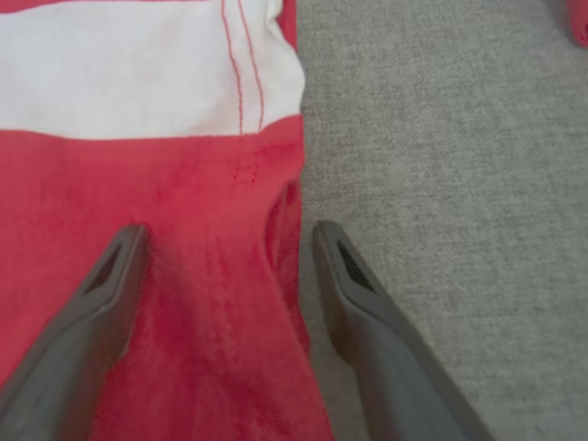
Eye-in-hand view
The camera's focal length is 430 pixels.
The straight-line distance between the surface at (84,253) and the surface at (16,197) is 2.7 cm.
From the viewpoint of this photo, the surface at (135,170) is 11.3 cm away.
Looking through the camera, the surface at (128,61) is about 12.3 cm away.
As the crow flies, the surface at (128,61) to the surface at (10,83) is 3.9 cm.
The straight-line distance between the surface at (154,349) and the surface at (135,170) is 4.9 cm.
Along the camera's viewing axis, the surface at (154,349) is 9.5 cm out.
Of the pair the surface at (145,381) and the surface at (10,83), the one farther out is the surface at (10,83).
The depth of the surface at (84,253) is 10.5 cm.
